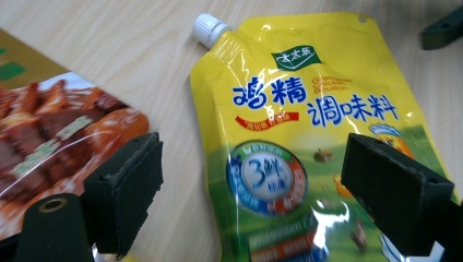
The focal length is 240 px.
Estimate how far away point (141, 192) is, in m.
0.076
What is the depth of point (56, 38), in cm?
17.1
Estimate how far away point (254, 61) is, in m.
0.157
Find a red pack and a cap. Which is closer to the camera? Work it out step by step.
Red pack: pixel (60, 128), depth ≈ 13.2 cm
Cap: pixel (210, 28), depth ≈ 16.8 cm
Compare the depths: 13.2 < 16.8
Closer: red pack
